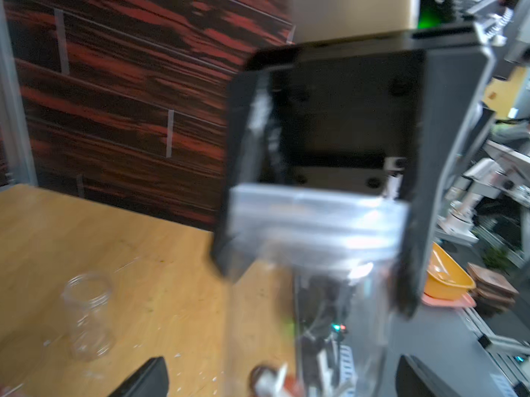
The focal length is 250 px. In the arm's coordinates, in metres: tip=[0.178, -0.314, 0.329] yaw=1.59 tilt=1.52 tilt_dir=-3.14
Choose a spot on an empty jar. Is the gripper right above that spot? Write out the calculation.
Empty jar: at (89, 315)
Spot straight below the gripper: below the image
Gap right in the image ≈ -0.194 m
Gap up in the image ≈ 0.175 m
Image right, in the arm's axes = (cos(yaw), sin(yaw)) = (cos(1.59), sin(1.59)) = (-0.019, 1.000)
Image up, in the arm's axes = (-sin(yaw), cos(yaw)) = (-1.000, -0.019)
Move = gap right × image right + gap up × image up = -0.194 × (-0.019, 1.000) + 0.175 × (-1.000, -0.019) = (-0.171, -0.197) m
Target = tip + move = (0.178, -0.314) + (-0.171, -0.197) = (0.007, -0.511) m
Distance to move = √((-0.171)² + (-0.197)²) = 0.261 m
Lined up (within 0.02 m)? 0.261 ≥ 0.02, so no
